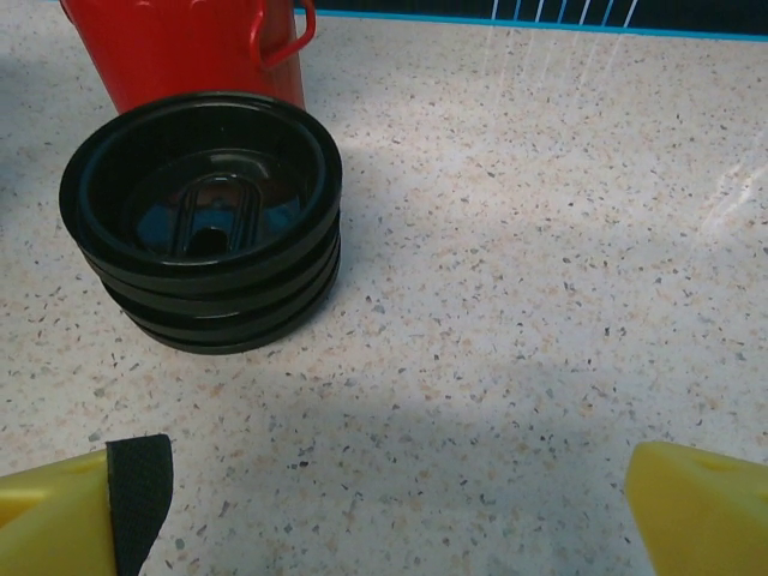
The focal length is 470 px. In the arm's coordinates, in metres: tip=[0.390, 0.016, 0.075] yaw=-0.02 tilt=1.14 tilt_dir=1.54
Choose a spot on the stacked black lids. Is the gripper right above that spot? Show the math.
Stacked black lids: pixel (205, 227)
Going straight down, the gripper lands at: (385, 539)
Error right in the picture ≈ -0.063 m
Error up in the picture ≈ 0.088 m
Picture right, in the arm's axes = (cos(yaw), sin(yaw)) = (cos(-0.02), sin(-0.02)) = (1.000, -0.020)
Picture up, in the arm's axes = (-sin(yaw), cos(yaw)) = (0.020, 1.000)
Move = error right · picture right + error up · picture up = -0.063 · (1.000, -0.020) + 0.088 · (0.020, 1.000) = (-0.061, 0.089) m
New position = tip + move = (0.390, 0.016) + (-0.061, 0.089) = (0.329, 0.105) m
Distance to move = √((-0.061)² + 0.089²) = 0.108 m
Lined up (within 0.02 m)? 0.108 ≥ 0.02, so no
